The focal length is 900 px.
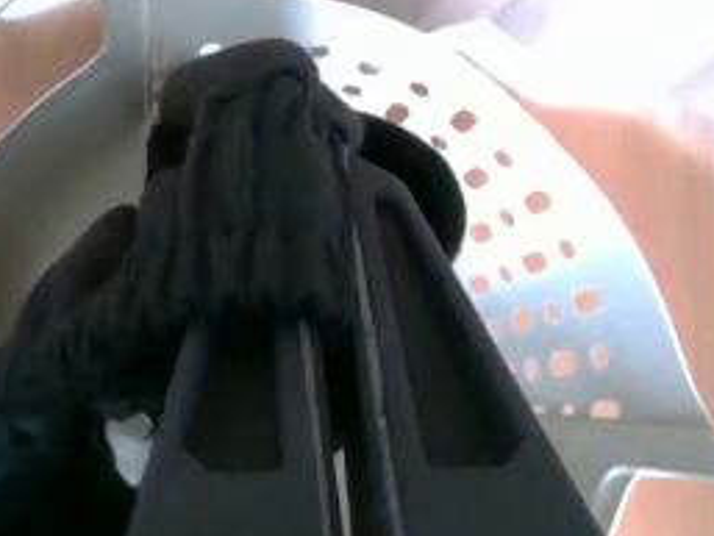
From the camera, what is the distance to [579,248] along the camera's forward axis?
22.86 inches

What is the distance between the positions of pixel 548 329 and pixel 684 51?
0.395 metres

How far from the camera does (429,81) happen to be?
566 millimetres

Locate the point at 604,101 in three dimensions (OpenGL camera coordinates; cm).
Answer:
(25.4, 17.5, -97.4)

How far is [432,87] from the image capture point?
22.35 inches

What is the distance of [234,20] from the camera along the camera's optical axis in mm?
499

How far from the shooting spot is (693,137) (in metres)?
1.015

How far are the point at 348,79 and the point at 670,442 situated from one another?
0.282 metres

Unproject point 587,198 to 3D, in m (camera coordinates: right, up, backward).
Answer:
(0.135, 0.042, -0.562)

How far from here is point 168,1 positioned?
0.459 m

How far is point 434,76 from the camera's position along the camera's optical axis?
1.844ft

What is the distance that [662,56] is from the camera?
889 mm

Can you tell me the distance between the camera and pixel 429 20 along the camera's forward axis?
33.72 inches

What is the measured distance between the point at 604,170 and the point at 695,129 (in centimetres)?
11.9

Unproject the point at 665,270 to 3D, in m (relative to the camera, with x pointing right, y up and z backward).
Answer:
(0.312, -0.001, -0.976)
